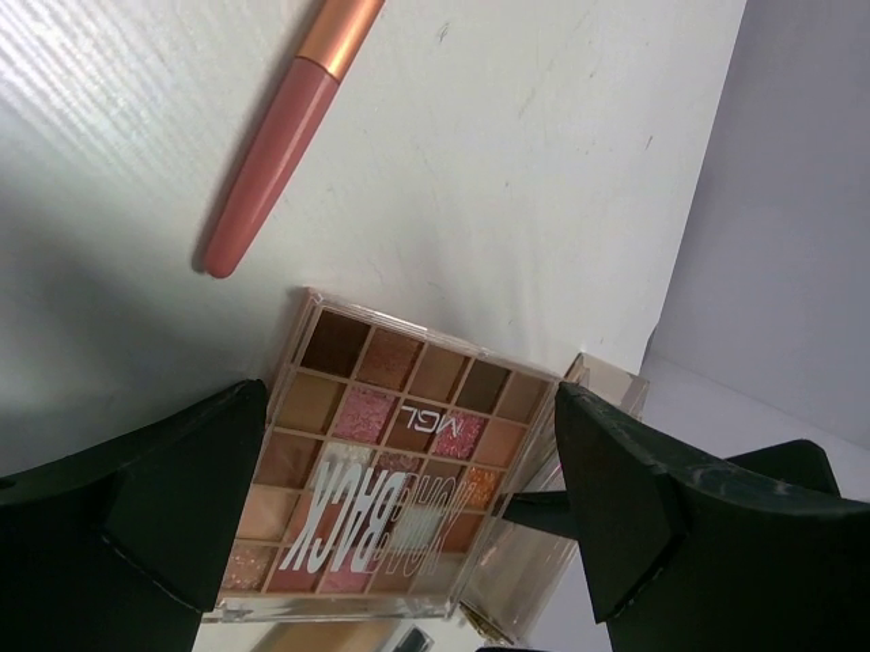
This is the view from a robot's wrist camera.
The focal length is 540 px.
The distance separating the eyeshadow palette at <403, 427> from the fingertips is 0.026 metres.
